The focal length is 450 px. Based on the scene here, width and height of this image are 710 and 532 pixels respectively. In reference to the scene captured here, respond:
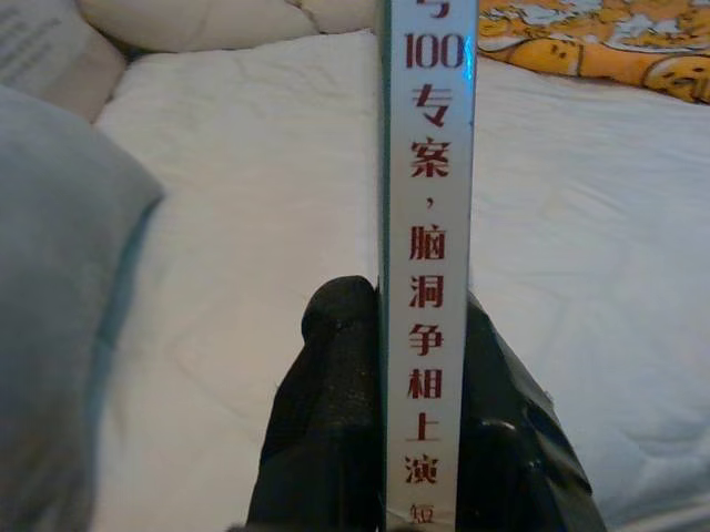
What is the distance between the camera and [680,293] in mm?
390

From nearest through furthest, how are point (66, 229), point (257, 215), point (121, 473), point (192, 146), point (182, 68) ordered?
point (121, 473)
point (66, 229)
point (257, 215)
point (192, 146)
point (182, 68)

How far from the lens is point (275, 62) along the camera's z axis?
2.995 feet

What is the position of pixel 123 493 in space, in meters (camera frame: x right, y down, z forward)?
(-0.145, 0.139, 0.276)

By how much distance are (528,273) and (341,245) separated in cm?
18.1

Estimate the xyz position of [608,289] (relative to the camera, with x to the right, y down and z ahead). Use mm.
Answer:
(219, 20, 398)

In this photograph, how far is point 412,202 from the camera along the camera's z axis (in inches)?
2.37

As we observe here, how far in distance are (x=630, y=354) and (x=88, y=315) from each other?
1.368 feet

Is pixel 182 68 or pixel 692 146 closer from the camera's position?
pixel 692 146

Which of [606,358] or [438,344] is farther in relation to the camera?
[606,358]

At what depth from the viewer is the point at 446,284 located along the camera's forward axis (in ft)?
0.20

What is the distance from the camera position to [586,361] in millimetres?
346

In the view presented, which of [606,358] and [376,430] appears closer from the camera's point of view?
[376,430]

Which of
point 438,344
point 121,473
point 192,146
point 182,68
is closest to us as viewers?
point 438,344

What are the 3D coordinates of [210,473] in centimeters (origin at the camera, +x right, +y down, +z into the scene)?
(-9.5, 13.2, 28.8)

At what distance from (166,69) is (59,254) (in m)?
0.74

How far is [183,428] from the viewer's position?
0.30m

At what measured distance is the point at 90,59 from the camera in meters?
0.85

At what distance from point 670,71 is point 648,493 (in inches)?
26.03

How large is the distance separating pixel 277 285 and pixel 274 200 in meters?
0.15

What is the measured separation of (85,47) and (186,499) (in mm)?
902

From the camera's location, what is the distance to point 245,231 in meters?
0.48

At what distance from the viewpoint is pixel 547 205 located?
1.627ft
